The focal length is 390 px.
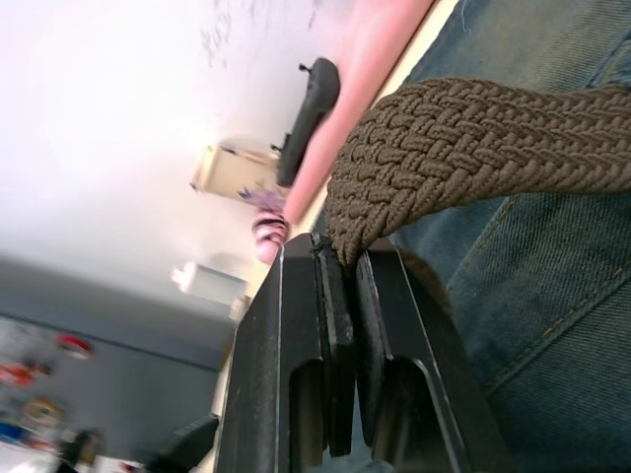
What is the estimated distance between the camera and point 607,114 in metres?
0.09

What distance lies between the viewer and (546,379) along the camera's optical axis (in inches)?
4.68

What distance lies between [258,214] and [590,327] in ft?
2.13

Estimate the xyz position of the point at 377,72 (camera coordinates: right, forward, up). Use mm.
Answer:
(76, 454, 181)

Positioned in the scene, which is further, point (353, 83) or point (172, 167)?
point (172, 167)

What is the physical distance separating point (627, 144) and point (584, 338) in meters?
0.06

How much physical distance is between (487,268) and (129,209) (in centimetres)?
82.2

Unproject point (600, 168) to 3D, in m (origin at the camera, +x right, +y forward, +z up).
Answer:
(0.060, 0.080, 0.012)

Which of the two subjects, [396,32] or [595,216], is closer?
[595,216]

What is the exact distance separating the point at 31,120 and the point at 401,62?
73.3 cm

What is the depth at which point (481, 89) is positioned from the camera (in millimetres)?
78

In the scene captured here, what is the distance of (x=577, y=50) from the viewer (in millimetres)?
169

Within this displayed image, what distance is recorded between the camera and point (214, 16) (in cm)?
57.4

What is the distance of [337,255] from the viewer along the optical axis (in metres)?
0.08

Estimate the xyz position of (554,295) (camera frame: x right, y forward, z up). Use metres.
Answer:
(0.077, 0.122, -0.021)

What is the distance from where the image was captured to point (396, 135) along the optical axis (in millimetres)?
76

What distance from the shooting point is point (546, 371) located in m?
0.12

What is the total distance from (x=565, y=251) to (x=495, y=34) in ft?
0.60

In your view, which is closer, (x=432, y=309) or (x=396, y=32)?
(x=432, y=309)

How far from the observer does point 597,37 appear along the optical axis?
0.16 m

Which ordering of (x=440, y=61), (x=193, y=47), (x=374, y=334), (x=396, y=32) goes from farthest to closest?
(x=193, y=47)
(x=396, y=32)
(x=440, y=61)
(x=374, y=334)

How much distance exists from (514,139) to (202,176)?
664 millimetres

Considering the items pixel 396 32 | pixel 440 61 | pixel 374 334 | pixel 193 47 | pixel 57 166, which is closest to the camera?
pixel 374 334
